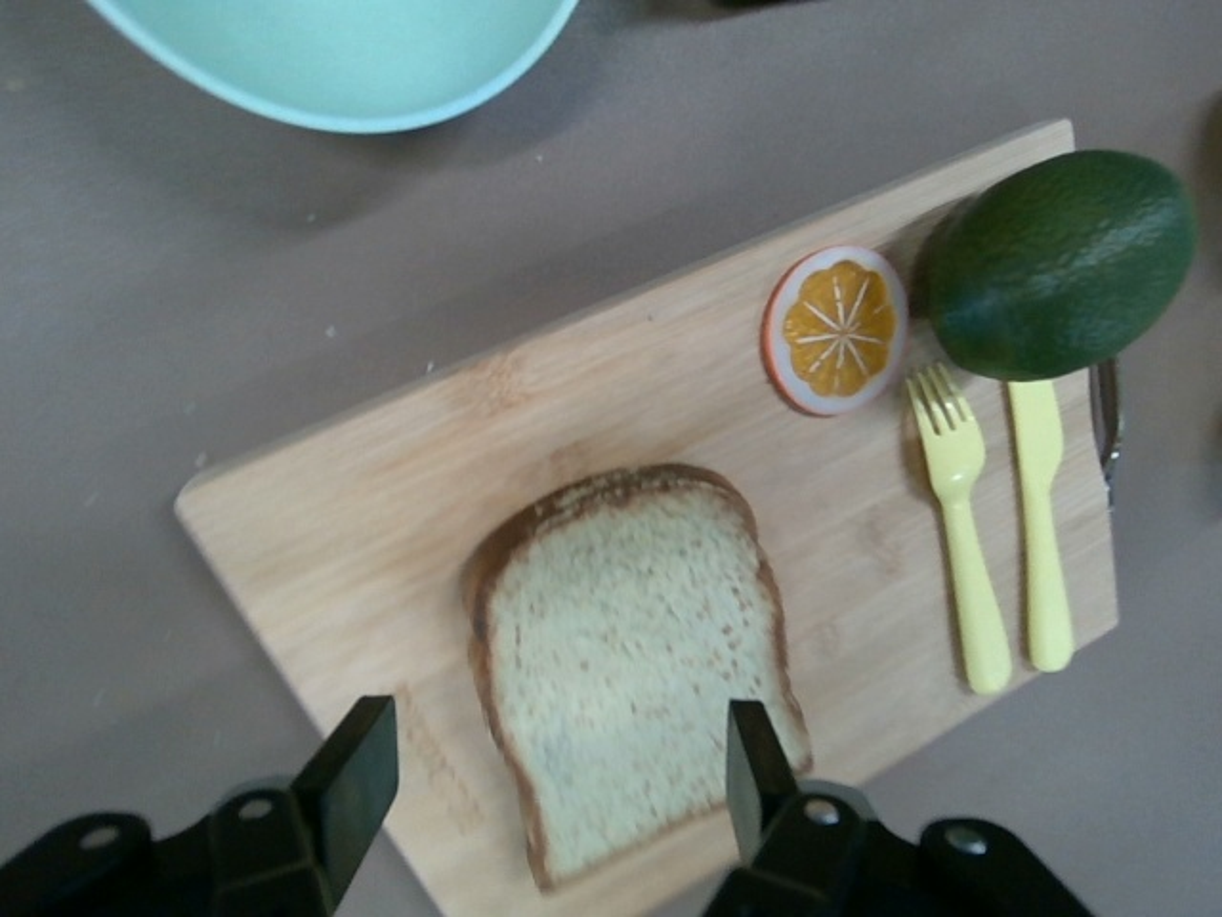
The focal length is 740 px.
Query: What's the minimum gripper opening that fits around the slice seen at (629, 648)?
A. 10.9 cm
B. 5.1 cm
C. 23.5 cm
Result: A
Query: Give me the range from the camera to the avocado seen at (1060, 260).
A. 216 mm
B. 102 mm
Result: A
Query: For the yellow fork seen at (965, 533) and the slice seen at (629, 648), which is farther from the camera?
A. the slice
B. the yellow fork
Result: B
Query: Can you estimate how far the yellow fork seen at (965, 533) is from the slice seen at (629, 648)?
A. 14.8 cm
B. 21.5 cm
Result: A
